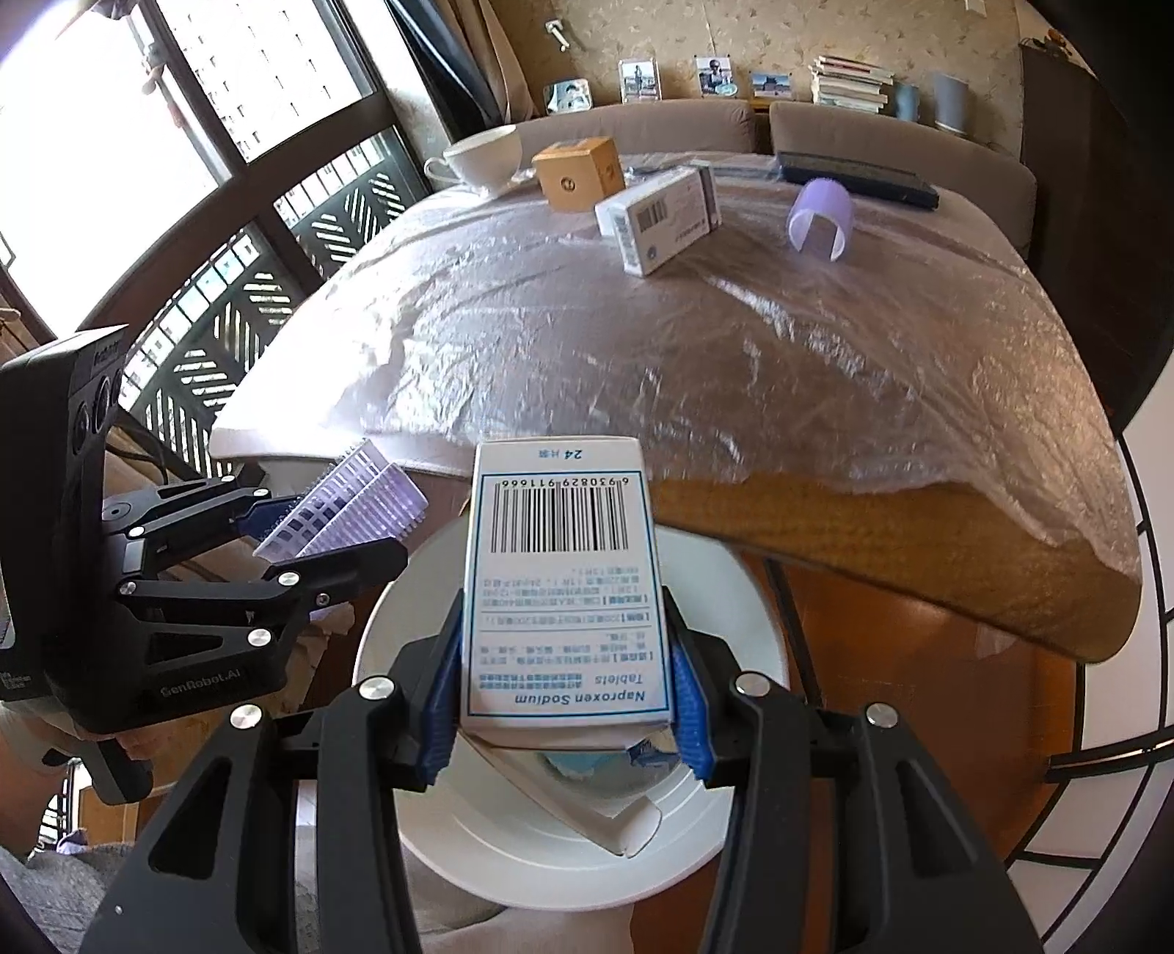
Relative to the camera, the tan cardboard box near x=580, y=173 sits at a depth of 29.9 cm.
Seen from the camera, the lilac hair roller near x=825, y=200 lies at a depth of 20.7 cm.
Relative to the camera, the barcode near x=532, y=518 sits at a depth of 10.9 cm.
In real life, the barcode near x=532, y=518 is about 3.2 cm long.
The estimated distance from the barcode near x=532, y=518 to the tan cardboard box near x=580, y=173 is 32.7 cm.
